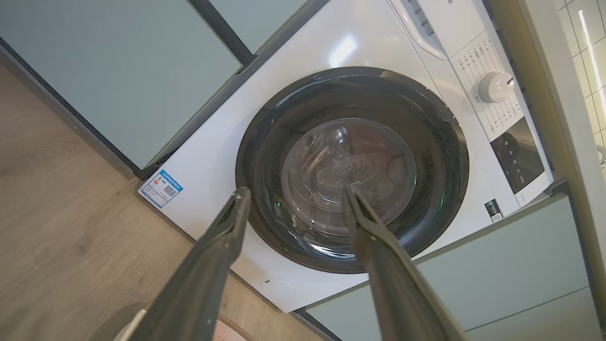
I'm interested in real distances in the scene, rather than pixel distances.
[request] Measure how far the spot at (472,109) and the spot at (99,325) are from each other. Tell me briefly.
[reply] Estimated: 825mm.
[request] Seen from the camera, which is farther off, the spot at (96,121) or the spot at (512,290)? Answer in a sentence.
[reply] I think the spot at (512,290).
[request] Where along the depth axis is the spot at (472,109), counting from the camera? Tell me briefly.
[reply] About 438mm from the camera.
